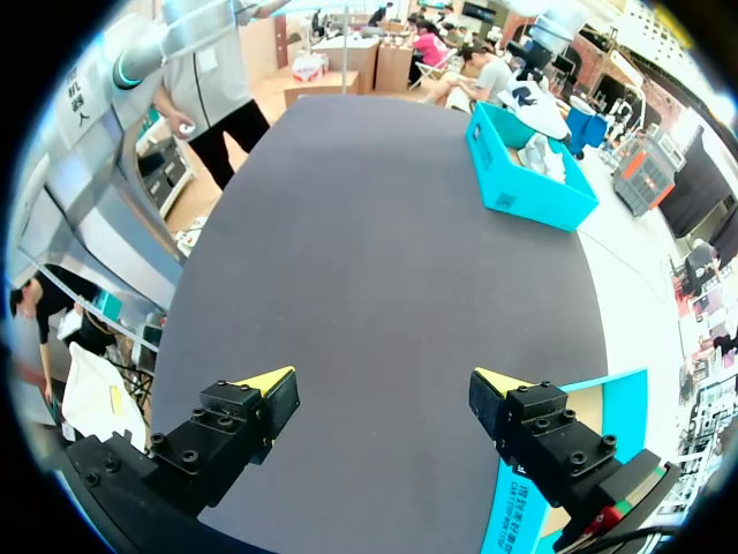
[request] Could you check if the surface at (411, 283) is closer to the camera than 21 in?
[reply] yes
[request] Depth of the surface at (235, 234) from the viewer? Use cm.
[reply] About 43.1 cm.
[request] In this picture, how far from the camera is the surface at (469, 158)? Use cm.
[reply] Roughly 61.1 cm.
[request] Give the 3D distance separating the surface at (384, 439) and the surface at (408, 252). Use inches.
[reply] About 12.7 in apart.
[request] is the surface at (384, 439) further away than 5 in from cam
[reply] yes
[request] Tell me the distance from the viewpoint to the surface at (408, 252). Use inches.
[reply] About 17.5 in from the camera.
